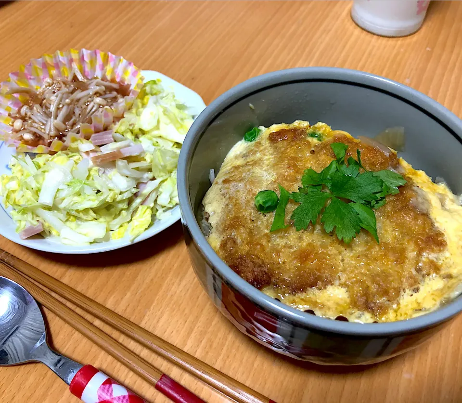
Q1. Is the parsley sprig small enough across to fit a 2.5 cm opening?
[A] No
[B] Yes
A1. [A] No

